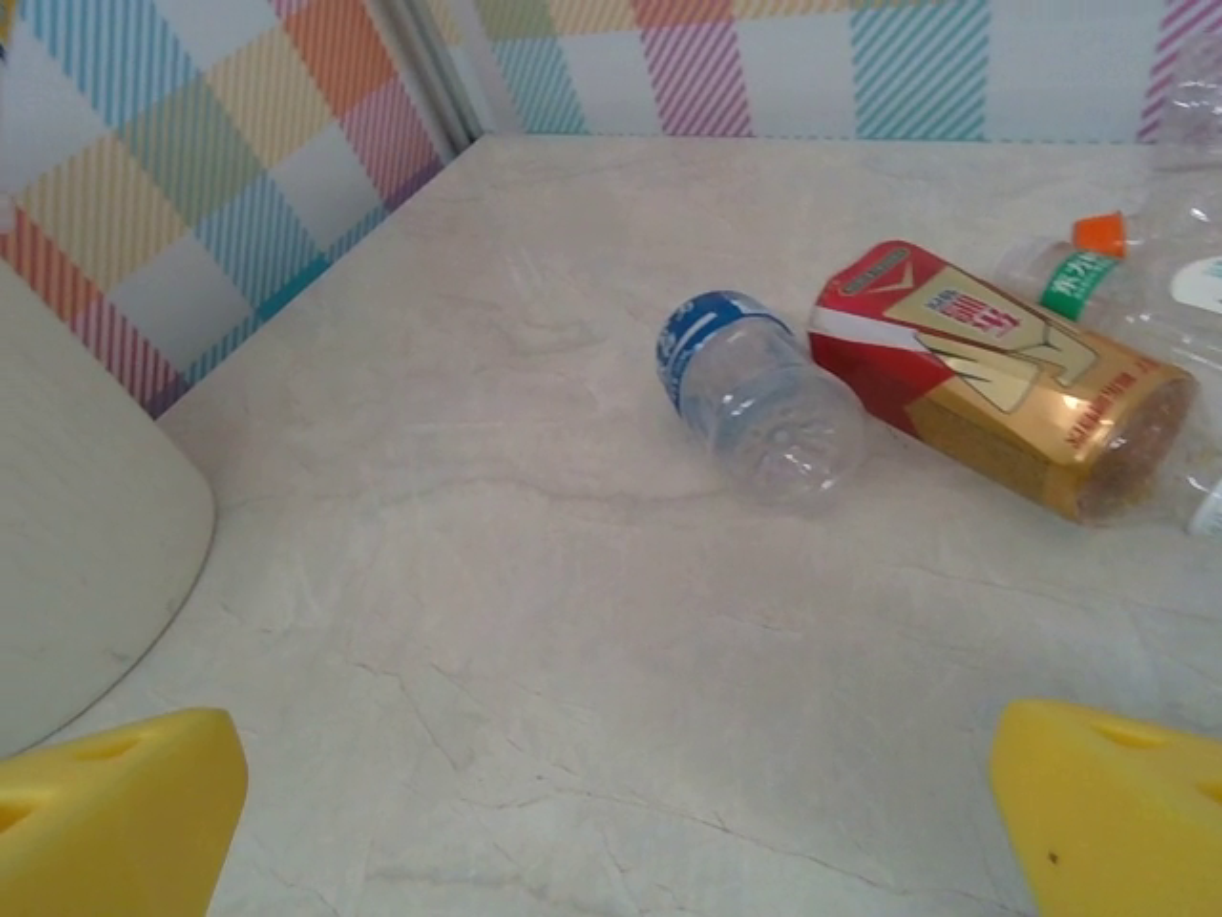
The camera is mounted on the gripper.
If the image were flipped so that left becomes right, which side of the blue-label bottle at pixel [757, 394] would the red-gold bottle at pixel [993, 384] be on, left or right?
Left.
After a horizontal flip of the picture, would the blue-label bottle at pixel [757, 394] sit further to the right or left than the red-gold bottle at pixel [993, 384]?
Right.
